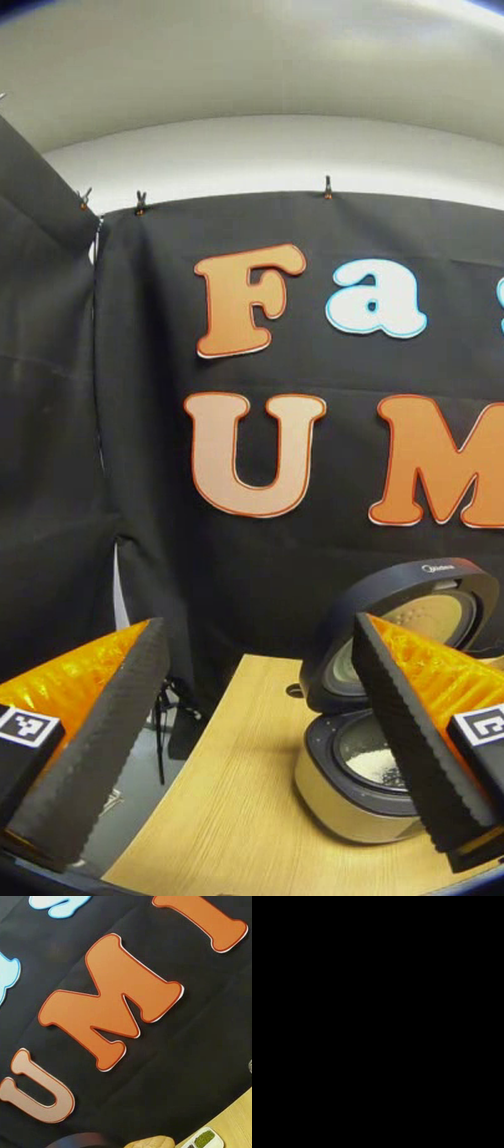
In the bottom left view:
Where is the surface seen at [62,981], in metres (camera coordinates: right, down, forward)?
(-0.192, -0.147, 0.648)

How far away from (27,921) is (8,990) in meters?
0.288

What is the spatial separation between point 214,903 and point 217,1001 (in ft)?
1.190

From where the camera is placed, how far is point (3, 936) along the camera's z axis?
659 mm

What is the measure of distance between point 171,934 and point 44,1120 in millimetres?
878

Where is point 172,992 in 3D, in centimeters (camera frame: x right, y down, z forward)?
(13.1, -9.8, 61.2)

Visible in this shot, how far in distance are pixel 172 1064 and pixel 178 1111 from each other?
198 mm

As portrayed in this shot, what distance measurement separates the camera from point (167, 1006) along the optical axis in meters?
0.619

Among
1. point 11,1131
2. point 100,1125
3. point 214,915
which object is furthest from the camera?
point 11,1131

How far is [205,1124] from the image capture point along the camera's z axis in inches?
26.05

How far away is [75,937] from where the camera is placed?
62.6 cm

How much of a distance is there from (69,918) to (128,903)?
0.186 m

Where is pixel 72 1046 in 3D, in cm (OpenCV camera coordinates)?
(-16.7, 8.3, 67.7)

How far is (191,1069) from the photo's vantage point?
639mm

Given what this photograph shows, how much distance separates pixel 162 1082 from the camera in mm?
657

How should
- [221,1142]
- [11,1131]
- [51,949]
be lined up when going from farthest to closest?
1. [11,1131]
2. [51,949]
3. [221,1142]

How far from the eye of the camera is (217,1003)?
23.61 inches

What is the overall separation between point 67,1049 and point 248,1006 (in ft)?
1.906

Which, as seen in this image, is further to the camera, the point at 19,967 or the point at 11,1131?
the point at 11,1131

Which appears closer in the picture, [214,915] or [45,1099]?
[214,915]

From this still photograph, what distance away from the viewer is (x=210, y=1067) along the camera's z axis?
62.9 centimetres

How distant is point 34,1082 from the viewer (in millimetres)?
723

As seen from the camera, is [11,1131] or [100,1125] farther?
[11,1131]
